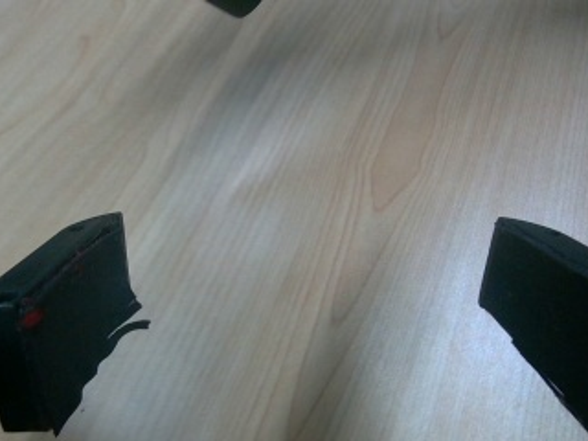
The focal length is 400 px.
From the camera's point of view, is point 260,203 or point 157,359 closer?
point 157,359

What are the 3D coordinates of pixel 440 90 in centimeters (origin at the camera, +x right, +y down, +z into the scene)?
(8.2, -7.3, 23.1)

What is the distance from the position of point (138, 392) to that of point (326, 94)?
0.182 meters

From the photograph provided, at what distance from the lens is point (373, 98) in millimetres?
230

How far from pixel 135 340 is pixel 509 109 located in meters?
0.226

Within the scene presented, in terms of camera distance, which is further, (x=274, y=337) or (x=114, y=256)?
(x=274, y=337)

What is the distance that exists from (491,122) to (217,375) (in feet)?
0.622

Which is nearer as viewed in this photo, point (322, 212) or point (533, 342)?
point (533, 342)

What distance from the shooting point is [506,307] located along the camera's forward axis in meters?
0.091

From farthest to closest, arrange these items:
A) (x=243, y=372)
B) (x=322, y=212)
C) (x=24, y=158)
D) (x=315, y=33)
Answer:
(x=315, y=33) > (x=24, y=158) > (x=322, y=212) > (x=243, y=372)

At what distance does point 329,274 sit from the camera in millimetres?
184

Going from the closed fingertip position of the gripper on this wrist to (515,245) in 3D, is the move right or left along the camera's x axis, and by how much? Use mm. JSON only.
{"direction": "right", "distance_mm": 45}

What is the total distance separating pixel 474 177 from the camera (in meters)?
0.205

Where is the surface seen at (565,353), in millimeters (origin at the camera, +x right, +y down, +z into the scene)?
(49, 24, 76)

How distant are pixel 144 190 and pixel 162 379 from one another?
0.318 feet

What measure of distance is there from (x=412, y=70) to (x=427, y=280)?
0.129 metres

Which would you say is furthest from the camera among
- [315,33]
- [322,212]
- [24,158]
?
[315,33]

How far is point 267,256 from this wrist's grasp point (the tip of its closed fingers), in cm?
7.7

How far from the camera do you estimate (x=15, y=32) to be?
0.272m

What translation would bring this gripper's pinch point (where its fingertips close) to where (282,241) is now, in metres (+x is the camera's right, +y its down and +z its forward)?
(-0.008, 0.003, 0.078)

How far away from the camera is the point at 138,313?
0.178 meters

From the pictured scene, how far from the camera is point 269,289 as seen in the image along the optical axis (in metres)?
0.182

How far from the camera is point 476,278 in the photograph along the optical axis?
18.2 cm

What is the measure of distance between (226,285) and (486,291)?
115mm

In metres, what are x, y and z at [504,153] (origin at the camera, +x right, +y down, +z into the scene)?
(0.107, -0.034, 0.211)

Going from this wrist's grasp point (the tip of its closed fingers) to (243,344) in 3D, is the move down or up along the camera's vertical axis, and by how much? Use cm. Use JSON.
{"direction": "down", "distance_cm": 4.6}

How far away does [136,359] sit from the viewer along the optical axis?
0.554 ft
